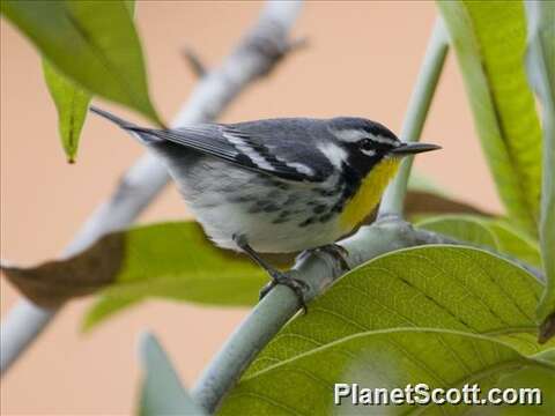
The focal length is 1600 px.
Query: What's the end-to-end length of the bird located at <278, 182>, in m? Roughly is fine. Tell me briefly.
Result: Around 0.13 meters, longest side.
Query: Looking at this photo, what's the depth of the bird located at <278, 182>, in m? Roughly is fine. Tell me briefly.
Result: Roughly 0.58 meters from the viewpoint.
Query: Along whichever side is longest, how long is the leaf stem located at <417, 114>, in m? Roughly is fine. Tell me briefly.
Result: close to 0.06 meters
